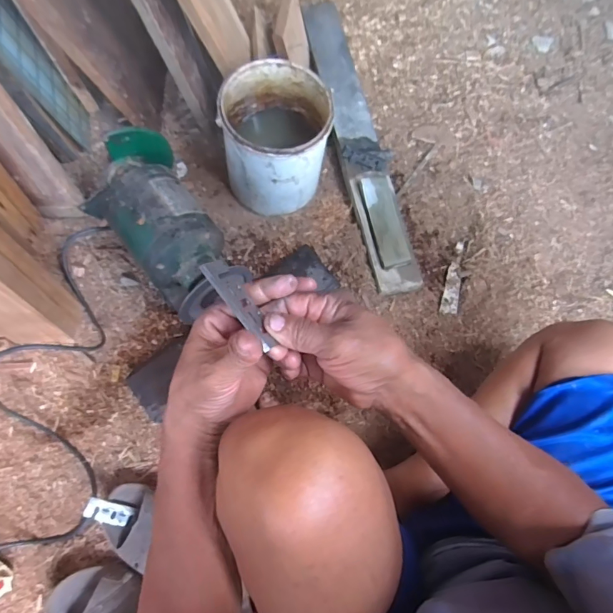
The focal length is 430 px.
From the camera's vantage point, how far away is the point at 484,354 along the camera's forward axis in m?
0.74

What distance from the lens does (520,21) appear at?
1.05 meters

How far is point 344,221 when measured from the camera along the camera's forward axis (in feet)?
2.70

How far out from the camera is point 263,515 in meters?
0.26

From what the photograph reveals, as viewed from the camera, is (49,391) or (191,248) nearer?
(191,248)

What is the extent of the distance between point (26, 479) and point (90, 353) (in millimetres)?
224

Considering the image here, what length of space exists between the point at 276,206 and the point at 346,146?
0.624 feet

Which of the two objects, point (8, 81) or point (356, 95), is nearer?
point (8, 81)

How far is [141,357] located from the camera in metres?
0.72

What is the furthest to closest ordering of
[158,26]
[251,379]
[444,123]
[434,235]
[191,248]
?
[444,123] → [434,235] → [158,26] → [191,248] → [251,379]

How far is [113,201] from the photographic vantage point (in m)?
0.62

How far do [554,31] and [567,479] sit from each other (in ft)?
3.56

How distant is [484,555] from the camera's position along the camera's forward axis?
1.334ft

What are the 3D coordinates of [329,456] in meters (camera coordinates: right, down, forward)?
(0.015, 0.099, 0.275)

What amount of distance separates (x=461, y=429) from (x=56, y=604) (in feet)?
2.11

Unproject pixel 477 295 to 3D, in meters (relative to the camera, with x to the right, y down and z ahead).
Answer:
(0.308, -0.017, 0.786)

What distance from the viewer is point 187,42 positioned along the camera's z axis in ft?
2.58

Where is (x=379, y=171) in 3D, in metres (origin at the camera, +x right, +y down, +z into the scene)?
(0.136, -0.252, 0.833)

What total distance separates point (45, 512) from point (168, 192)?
541mm

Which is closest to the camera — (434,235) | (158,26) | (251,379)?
(251,379)

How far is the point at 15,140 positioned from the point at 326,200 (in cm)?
52.0

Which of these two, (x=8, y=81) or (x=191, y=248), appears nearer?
(x=191, y=248)

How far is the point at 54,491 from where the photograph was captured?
0.67m
